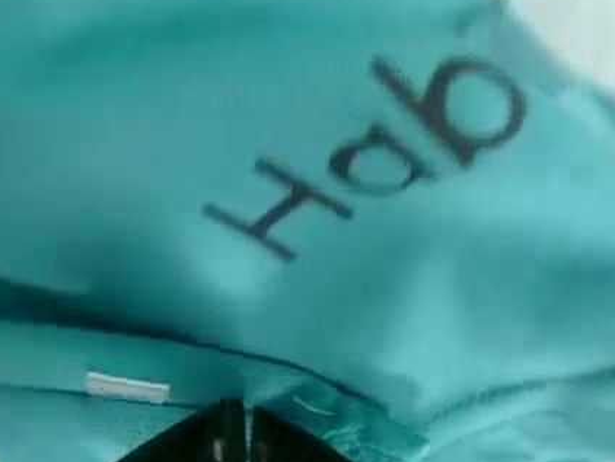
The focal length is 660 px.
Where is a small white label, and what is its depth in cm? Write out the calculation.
Location: (127, 388)
Endpoints: (84, 382), (168, 396)
Apparent size = sqrt((168 - 84)**2 + (396 - 382)**2) = 85 px
True size ~ 1.8 cm
Distance = focal length * true size / apparent size = 660 * 1.8 / 85 = 14.0 cm
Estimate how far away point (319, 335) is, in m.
0.14
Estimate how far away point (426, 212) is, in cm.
12.3
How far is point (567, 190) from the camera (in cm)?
11.9
